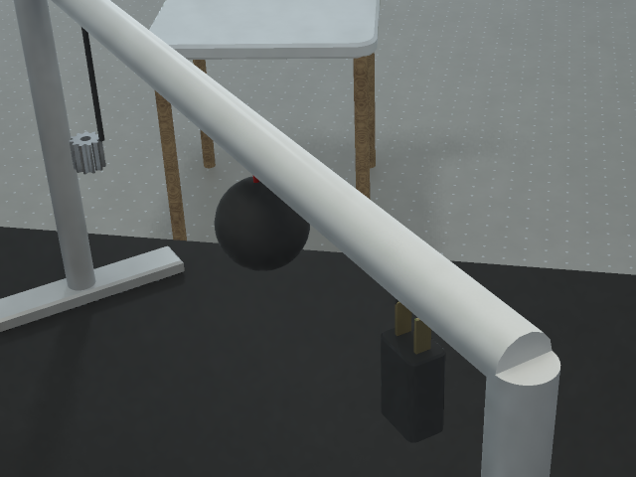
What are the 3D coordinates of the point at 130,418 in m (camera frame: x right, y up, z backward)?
(-0.125, -0.121, -0.730)

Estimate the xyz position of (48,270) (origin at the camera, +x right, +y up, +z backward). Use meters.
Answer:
(-0.220, -0.026, -0.890)

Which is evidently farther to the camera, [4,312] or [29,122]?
[29,122]

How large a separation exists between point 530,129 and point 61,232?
6.645 ft

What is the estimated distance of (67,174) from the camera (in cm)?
79.1

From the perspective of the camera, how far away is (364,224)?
38.7 cm

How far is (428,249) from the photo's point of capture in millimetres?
369

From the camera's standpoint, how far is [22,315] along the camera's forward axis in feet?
2.69

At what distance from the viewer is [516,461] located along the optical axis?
0.34 meters

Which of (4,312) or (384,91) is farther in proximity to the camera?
(384,91)

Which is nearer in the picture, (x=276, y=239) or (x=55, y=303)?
(x=276, y=239)

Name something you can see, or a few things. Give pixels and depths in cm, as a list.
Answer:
- ball (258, 227): 46.6 cm

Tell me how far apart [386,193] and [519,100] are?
23.52 inches

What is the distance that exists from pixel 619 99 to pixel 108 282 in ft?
7.28

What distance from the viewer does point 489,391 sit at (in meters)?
0.33

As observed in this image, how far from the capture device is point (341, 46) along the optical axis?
6.524 ft

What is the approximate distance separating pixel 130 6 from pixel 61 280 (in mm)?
2860

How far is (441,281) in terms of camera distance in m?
0.35
